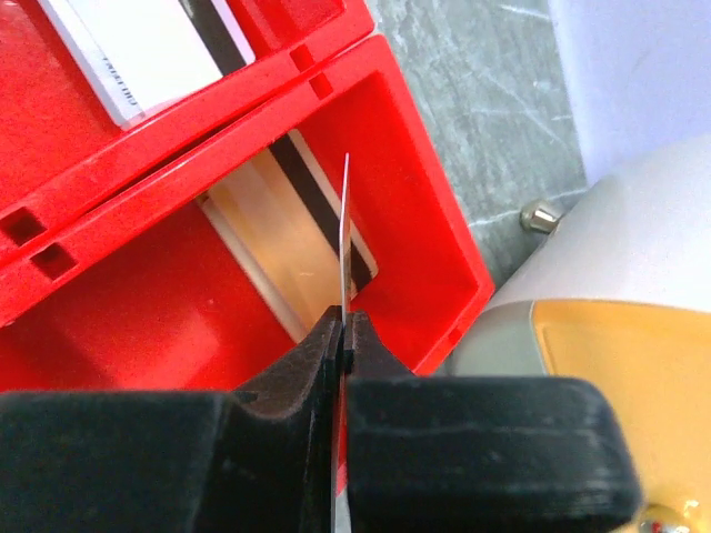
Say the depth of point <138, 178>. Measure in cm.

~11.3 cm.

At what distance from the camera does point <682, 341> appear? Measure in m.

~0.144 m.

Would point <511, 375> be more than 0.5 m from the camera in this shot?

No.

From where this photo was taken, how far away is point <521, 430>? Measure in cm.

~3.2 cm.

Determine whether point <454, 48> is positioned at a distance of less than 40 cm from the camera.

Yes.

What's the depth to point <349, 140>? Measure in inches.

~7.4 in.

